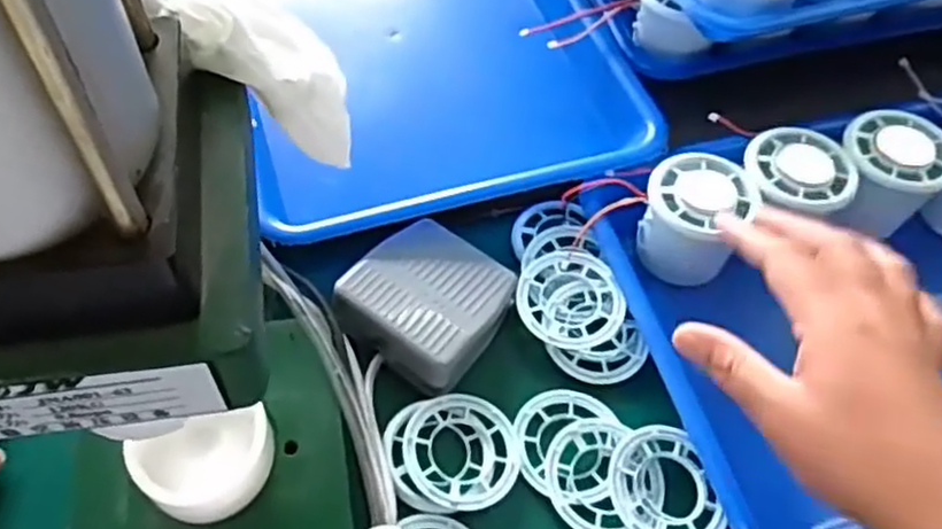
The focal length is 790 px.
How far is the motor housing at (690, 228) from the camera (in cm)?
44.2
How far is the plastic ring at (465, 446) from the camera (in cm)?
39.4
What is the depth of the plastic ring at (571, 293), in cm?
43.4
